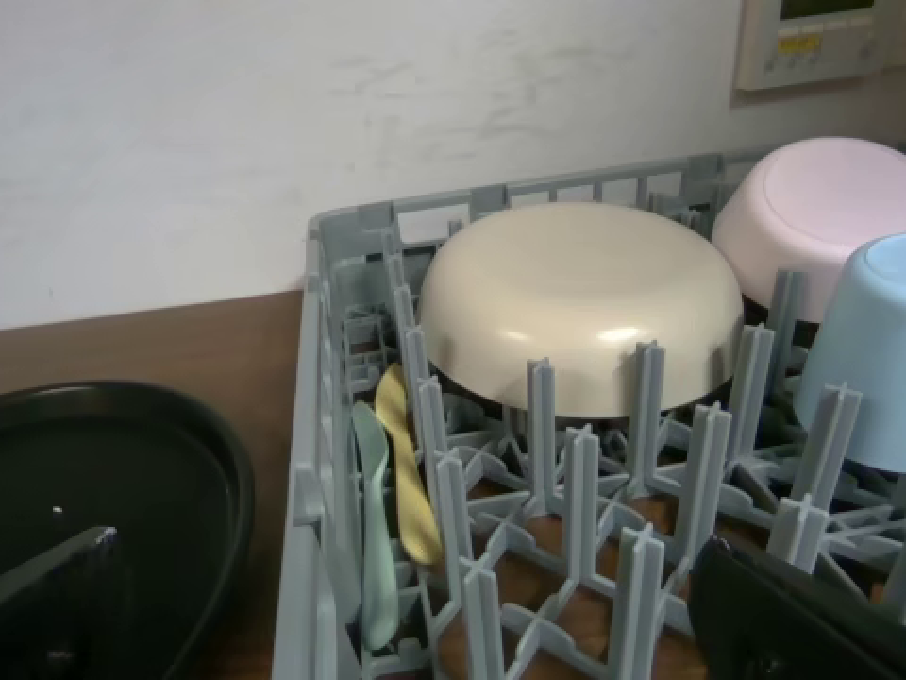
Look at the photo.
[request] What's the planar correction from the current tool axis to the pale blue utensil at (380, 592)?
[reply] Move 13 millimetres left and 136 millimetres down to align with the pale blue utensil at (380, 592).
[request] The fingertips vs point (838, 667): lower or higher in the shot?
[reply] In the shot, the fingertips appear higher than point (838, 667).
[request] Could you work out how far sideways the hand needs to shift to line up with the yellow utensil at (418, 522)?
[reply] For the yellow utensil at (418, 522): 3 millimetres right.
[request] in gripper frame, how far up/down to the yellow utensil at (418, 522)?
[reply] In the gripper's frame, the vertical correction needed to align with the yellow utensil at (418, 522) is 130 millimetres down.
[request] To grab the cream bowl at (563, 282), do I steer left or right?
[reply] The cream bowl at (563, 282)? right.
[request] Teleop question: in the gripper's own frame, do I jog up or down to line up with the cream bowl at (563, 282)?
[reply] For pointing at the cream bowl at (563, 282), the required vertical shift in gripper coordinates is down.
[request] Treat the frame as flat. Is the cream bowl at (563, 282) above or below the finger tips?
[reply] The cream bowl at (563, 282) appears above the finger tips in the frame.
